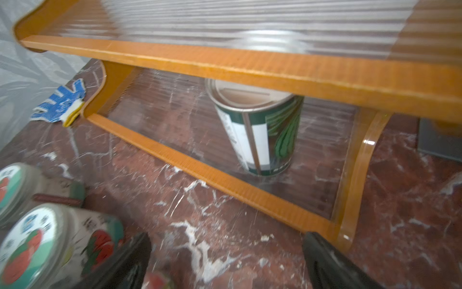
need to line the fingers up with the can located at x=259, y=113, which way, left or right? right
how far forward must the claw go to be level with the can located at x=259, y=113 0.041m
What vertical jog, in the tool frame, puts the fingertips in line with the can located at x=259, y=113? 0.058m up
